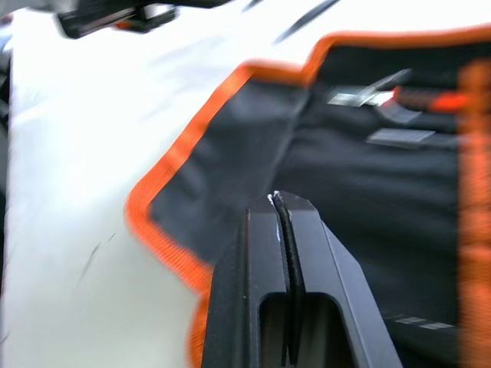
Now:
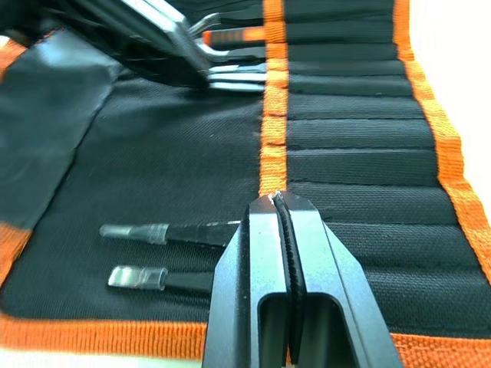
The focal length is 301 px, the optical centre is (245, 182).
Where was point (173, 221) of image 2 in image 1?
hidden
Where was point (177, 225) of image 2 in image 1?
hidden
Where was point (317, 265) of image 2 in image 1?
on the gripper
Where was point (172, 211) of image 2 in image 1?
hidden
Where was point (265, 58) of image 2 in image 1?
[460, 129]
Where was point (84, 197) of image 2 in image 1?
hidden
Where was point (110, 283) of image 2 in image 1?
hidden
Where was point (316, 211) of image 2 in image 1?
on the gripper
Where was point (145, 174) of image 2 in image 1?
hidden
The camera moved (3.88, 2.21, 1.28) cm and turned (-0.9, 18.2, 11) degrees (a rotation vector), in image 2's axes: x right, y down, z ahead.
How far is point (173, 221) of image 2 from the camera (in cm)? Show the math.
Same point in image 1: hidden, so can't triangulate
Depth ≈ 11.5 cm
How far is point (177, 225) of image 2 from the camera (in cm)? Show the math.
Same point in image 1: hidden, so can't triangulate
Depth ≈ 11.3 cm
